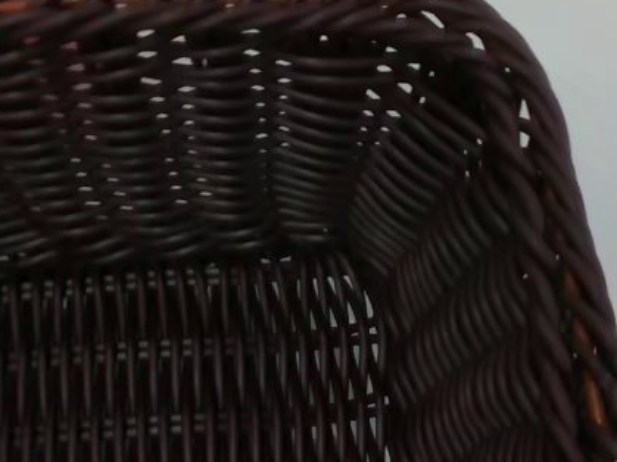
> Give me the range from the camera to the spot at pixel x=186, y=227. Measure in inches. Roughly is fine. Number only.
12
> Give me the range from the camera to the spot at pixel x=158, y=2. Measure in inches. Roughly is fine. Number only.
9
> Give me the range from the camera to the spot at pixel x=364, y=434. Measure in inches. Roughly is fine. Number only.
12
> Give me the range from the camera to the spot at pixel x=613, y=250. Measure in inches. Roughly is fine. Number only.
13
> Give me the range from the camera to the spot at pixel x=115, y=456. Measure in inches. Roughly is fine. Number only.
12
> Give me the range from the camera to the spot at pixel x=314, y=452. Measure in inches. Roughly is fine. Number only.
12
